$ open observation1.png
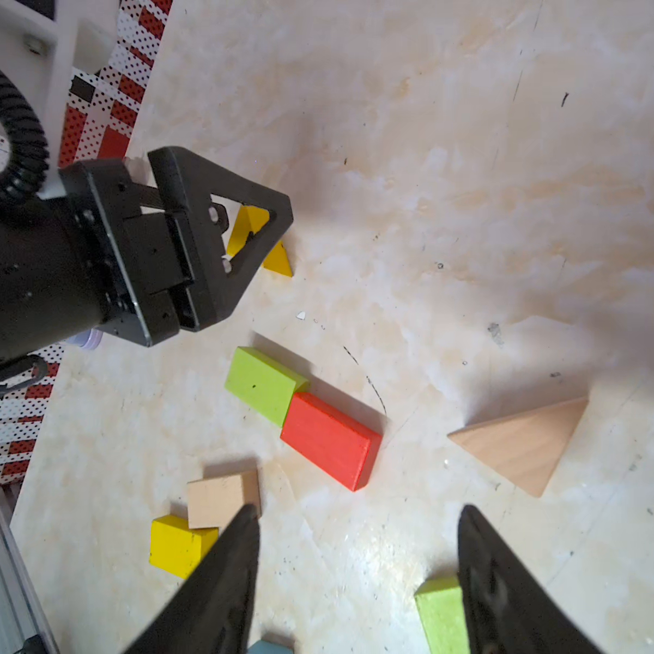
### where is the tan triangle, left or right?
Right.

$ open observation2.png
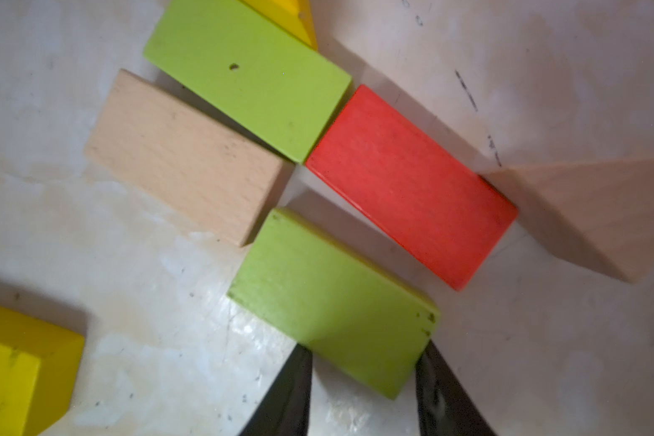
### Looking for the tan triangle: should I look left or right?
Right.

